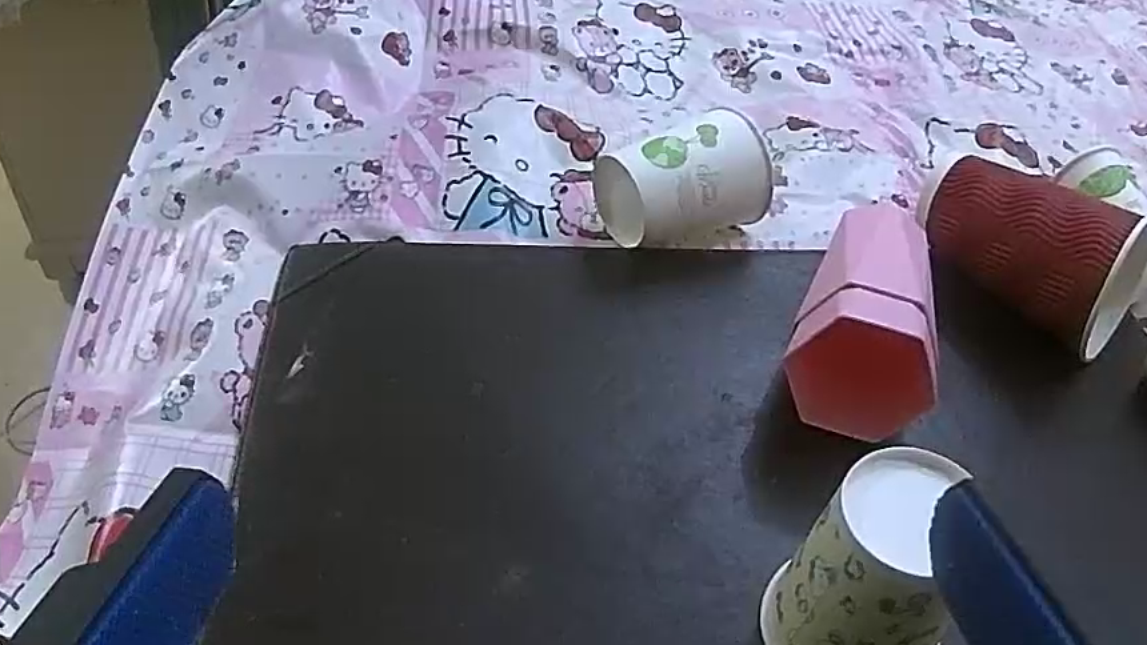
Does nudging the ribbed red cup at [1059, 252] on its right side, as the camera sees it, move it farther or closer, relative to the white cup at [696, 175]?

closer

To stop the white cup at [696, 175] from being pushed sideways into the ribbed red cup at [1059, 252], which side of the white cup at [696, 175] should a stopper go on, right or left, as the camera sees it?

right

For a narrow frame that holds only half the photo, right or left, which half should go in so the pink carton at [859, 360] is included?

right

